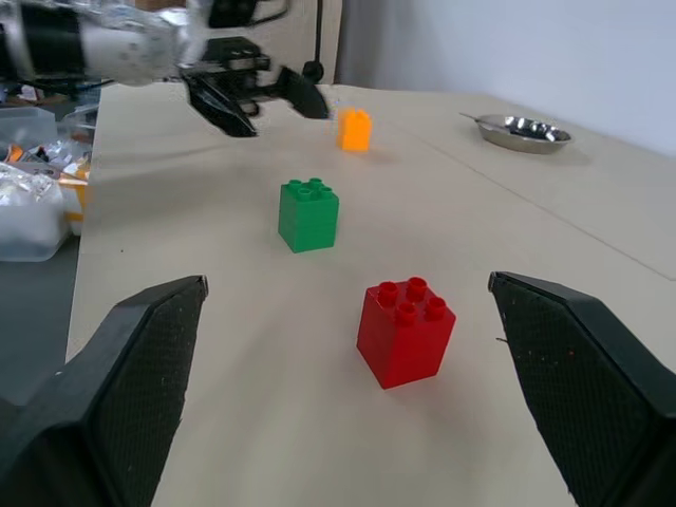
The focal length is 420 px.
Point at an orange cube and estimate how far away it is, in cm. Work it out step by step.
Location: (355, 126)
Edge pixels: (353, 151), (356, 110)
Size in the image = sqrt((356 - 353)^2 + (151 - 110)^2) = 41 px
Real size ≈ 4.7 cm
Depth = focal length * real size / size in the image = 420 * 4.7 / 41 = 48.1 cm
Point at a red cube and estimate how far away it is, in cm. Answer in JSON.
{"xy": [407, 322], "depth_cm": 17.7}
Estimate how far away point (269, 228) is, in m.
0.312
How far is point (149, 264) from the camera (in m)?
0.260
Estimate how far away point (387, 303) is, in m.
0.188
